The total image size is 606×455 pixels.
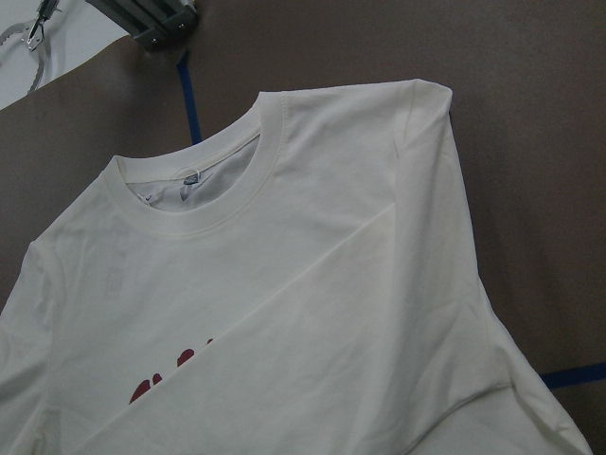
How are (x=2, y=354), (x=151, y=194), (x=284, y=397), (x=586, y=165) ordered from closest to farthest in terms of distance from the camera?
(x=586, y=165)
(x=284, y=397)
(x=151, y=194)
(x=2, y=354)

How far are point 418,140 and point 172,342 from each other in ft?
0.87

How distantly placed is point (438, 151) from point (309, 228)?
116 millimetres

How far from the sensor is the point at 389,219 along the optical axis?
1.099 ft

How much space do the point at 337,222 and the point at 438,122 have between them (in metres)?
0.11

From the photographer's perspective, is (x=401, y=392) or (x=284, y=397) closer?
(x=401, y=392)

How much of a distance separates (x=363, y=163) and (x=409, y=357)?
0.494ft

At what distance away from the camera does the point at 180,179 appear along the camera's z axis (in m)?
0.41

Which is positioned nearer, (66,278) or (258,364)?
(258,364)

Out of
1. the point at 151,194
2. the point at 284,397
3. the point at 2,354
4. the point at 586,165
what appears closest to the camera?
the point at 586,165

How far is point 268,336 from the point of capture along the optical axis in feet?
1.16

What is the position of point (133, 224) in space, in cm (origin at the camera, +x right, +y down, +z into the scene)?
(-16.4, -0.2, 42.1)

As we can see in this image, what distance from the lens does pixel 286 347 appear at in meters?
0.34

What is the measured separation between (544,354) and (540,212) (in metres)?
0.09

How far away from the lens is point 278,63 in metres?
0.39

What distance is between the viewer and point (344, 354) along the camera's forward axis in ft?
1.07

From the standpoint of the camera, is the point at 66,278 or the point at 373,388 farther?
the point at 66,278

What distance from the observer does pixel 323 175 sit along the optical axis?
0.36m

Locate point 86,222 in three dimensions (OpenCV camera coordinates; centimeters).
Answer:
(-22.0, -0.4, 44.2)

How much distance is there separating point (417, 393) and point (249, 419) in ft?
0.44

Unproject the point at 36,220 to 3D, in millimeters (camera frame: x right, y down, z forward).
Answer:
(-287, -6, 469)

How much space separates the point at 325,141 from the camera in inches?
14.30

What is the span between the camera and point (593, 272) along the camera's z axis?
0.28 metres
